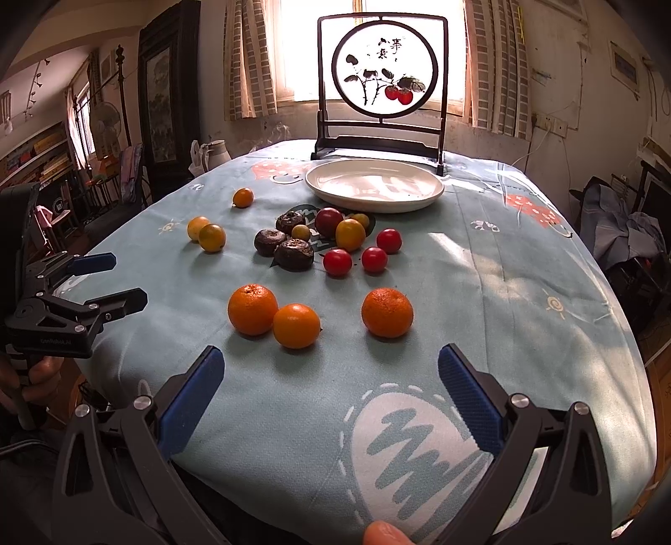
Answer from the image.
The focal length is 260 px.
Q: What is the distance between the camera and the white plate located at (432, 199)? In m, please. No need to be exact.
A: It's about 0.37 m away.
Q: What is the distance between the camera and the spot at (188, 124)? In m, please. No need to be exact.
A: It's about 1.30 m away.
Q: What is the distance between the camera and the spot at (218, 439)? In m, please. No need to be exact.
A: It's about 0.13 m away.
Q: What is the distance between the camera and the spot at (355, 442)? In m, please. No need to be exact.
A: It's about 0.13 m away.
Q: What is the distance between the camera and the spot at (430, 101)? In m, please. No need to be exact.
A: It's about 0.98 m away.
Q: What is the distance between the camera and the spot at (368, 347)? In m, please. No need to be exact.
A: It's about 0.20 m away.
